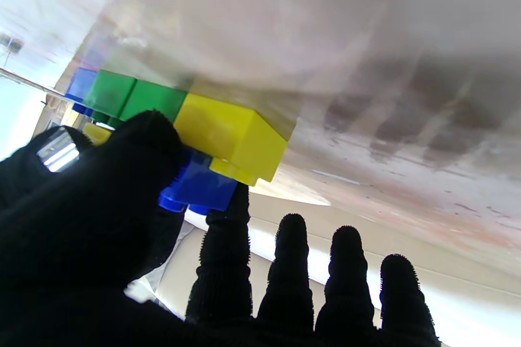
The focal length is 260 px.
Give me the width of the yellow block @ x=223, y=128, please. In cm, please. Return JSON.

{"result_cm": 2}

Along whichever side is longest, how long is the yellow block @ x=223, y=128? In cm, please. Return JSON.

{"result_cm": 4}

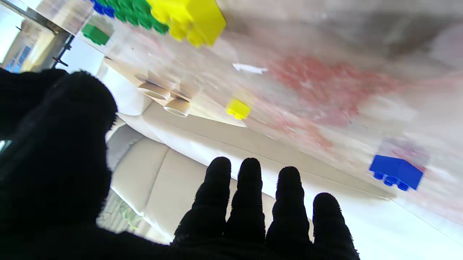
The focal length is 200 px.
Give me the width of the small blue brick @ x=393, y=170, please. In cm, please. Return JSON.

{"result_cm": 3}

